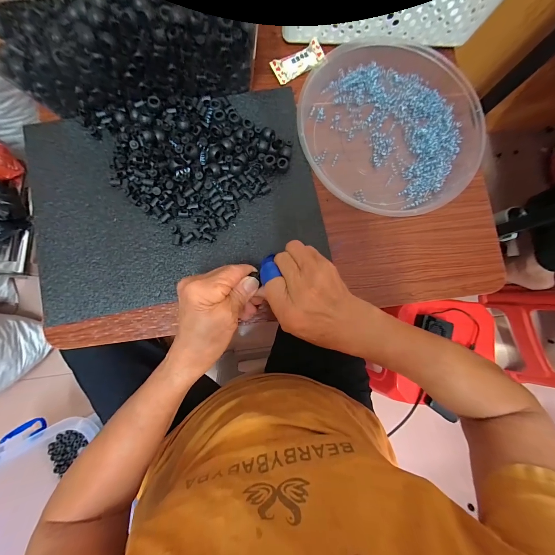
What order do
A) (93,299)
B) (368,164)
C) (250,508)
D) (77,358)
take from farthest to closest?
(77,358) → (368,164) → (93,299) → (250,508)

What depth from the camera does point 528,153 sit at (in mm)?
966

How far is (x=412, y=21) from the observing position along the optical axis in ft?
1.071

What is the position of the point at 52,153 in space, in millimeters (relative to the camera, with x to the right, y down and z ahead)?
(-271, -150, 302)

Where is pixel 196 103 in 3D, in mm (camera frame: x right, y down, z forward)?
(-102, -221, 316)

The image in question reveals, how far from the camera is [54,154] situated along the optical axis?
301 mm

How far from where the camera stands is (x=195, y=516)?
0.204 meters

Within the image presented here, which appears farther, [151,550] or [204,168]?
[204,168]

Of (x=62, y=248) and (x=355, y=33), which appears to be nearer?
(x=62, y=248)

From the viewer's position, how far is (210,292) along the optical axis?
0.211 metres

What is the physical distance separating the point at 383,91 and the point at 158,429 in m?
0.490

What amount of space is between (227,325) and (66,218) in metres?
0.246

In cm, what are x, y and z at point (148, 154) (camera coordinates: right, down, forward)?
(-14.8, -14.1, 28.6)

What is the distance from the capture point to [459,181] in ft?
1.029

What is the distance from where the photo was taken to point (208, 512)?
0.204m

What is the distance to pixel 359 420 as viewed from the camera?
34.1cm

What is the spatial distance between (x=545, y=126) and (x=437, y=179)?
1030 mm

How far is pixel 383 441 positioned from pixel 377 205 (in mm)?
322

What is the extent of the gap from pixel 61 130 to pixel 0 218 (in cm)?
44.7

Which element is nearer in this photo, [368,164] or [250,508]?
[250,508]

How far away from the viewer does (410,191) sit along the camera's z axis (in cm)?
33.1

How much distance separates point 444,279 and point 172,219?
352mm

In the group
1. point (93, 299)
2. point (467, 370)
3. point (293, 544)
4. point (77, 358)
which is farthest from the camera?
point (77, 358)
